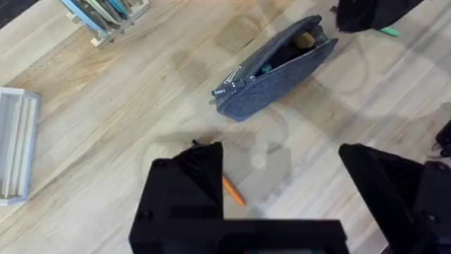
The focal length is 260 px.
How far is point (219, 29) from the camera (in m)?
0.491
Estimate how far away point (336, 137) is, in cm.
48.5
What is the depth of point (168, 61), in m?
0.476
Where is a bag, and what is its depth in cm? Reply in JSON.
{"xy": [246, 95], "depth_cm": 40.6}
